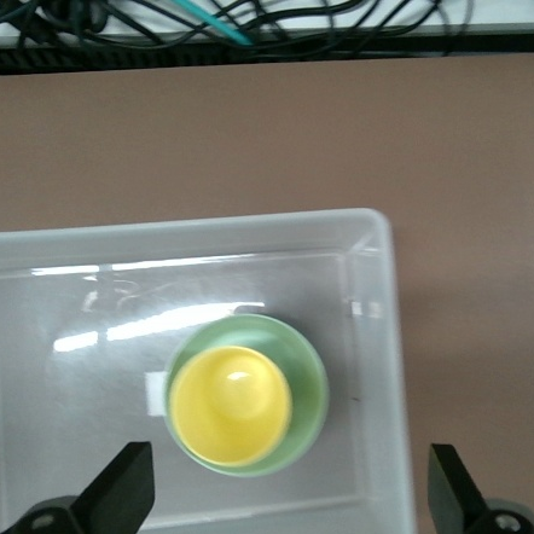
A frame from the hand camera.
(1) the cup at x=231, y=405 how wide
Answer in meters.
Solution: 0.080
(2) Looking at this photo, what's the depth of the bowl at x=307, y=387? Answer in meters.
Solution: 0.348
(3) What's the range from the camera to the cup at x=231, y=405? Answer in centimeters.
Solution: 34.3
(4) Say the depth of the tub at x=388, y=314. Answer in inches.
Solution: 12.0
